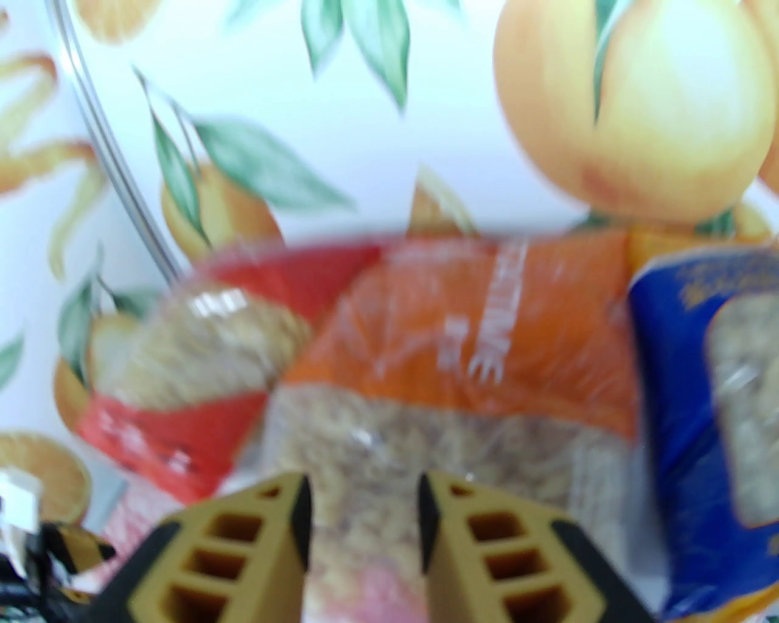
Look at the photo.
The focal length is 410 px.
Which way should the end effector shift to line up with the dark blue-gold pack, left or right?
right

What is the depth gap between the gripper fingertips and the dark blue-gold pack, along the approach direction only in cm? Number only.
7.4

